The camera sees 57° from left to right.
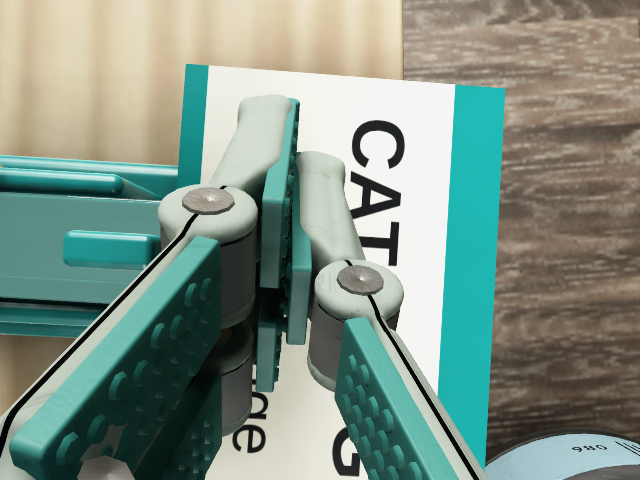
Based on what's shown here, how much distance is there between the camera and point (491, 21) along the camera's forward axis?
3.290 ft

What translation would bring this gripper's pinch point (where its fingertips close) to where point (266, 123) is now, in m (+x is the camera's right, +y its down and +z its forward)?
(-0.004, -0.018, -0.015)

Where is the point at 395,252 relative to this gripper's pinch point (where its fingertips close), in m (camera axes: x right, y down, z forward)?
(0.033, 0.010, 0.069)

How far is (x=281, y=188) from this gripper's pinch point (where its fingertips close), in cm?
3.6

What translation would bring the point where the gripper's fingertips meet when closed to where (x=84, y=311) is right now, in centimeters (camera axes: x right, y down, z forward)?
(-5.3, 2.4, 1.9)

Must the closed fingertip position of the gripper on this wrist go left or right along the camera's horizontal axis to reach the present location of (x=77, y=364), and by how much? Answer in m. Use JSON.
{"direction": "left", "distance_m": 0.018}

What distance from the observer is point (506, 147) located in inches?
39.23

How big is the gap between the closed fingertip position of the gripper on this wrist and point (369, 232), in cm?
7.3

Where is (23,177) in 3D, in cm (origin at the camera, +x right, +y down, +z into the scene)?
(-7.6, -1.6, 15.2)

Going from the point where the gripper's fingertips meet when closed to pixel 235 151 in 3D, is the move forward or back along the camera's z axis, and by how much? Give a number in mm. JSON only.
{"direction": "back", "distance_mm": 25}

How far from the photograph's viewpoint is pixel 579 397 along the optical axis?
3.239 ft

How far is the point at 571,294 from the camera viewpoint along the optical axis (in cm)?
99.3

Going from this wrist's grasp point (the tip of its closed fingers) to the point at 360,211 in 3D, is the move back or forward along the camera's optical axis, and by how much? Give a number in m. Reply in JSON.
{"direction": "forward", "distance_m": 0.069}

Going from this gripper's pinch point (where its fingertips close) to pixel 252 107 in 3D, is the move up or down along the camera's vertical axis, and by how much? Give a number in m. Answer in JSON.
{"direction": "up", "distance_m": 0.023}

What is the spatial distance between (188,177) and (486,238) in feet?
0.340

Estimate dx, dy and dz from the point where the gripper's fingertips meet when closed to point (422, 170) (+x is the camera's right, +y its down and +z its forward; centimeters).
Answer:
(4.2, -1.9, 7.1)

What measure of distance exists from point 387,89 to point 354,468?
129 mm

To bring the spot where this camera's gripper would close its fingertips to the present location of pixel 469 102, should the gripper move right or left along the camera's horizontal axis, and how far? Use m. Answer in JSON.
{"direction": "right", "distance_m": 0.059}

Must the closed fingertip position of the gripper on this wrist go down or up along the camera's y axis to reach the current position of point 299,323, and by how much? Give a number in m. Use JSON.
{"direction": "down", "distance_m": 0.020}
